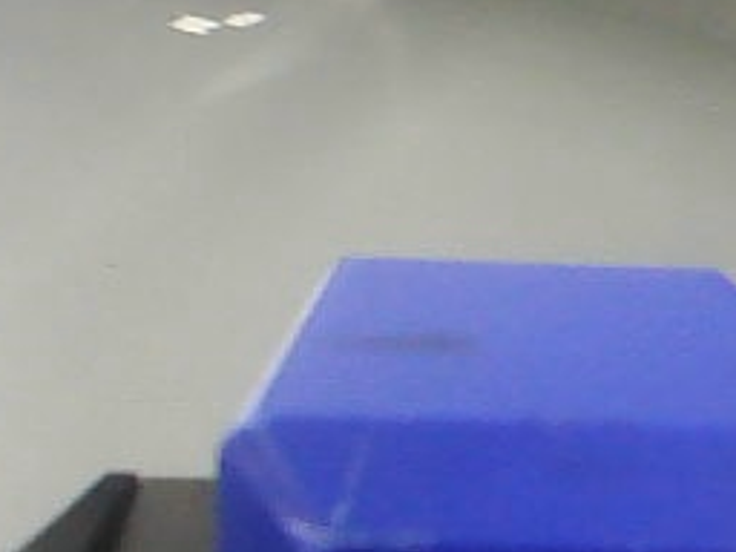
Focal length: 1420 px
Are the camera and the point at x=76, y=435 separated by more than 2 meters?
No

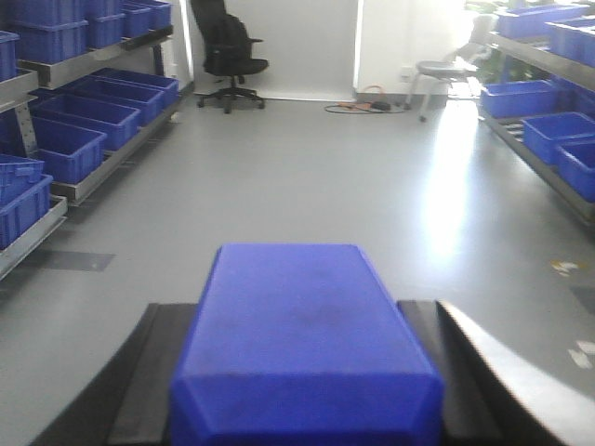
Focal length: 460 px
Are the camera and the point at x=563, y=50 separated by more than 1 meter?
Yes

